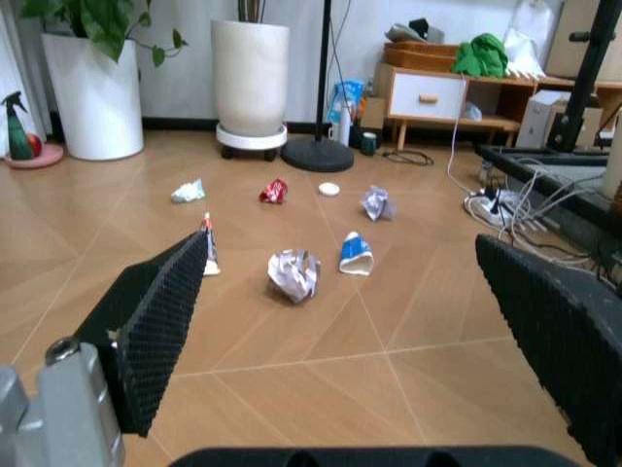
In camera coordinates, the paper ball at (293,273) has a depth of 0.81 m.
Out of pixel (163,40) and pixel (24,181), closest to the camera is pixel (24,181).
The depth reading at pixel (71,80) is 1.38 m.
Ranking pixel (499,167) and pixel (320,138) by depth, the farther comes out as pixel (320,138).
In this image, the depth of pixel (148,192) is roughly 1.30 m.
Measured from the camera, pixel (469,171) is 1.86 m away.
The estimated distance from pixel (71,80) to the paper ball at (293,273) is 1.30 m.
